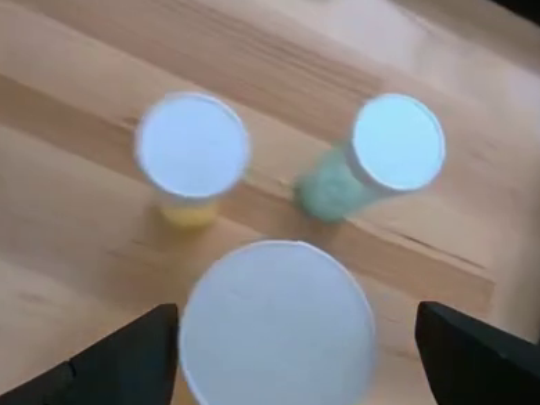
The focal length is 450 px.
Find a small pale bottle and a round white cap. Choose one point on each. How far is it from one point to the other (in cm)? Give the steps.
Small pale bottle: at (387, 162), depth ≈ 11.2 cm
Round white cap: at (193, 145), depth ≈ 10.6 cm
Gap across the image ≈ 4.8 cm
Depth gap = 11.2 - 10.6 = 0.6 cm
Distance = sqrt(gap across the image^2 + depth gap^2) = sqrt(4.8^2 + 0.6^2) = 4.8 cm
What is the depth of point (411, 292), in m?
0.172
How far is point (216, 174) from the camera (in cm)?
10.6
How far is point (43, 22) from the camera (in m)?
0.162
